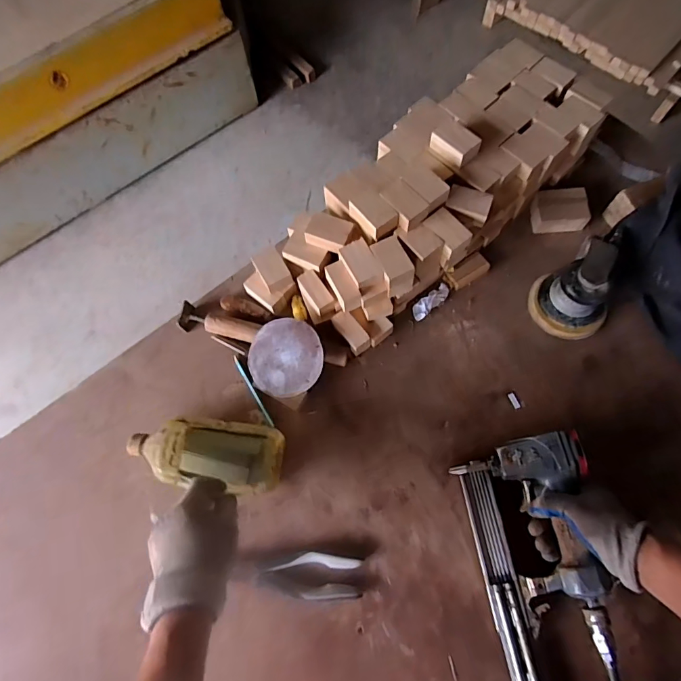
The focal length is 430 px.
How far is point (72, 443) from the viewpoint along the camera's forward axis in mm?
634

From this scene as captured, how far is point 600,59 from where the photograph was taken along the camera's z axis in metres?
1.634

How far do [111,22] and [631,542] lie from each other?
1.787 m

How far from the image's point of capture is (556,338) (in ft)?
2.166

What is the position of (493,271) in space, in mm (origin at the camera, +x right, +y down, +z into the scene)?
(253, -112, 707)

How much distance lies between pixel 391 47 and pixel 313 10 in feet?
1.191

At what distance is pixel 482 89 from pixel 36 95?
53.97 inches

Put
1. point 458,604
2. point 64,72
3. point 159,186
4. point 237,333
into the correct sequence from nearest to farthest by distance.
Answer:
point 458,604 < point 237,333 < point 64,72 < point 159,186

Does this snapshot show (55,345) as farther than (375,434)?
Yes

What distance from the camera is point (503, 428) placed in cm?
62.1

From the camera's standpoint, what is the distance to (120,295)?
63.16 inches

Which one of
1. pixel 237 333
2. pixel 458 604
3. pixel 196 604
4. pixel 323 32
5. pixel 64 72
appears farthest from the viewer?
pixel 323 32

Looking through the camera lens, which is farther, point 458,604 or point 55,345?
point 55,345

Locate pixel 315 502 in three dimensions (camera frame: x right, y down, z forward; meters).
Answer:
(-0.035, 0.230, 0.601)

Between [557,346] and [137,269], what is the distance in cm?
151.4

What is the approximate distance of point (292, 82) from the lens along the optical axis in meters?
1.836

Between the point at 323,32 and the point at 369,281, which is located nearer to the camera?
the point at 369,281

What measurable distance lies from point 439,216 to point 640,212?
0.316m

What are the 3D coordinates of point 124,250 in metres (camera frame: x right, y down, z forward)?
(-0.832, -0.347, 1.670)

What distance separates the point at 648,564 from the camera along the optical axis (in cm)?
44.8

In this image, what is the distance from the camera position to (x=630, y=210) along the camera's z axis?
673 millimetres

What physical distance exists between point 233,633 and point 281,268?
19.73 inches

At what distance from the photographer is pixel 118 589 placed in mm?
564
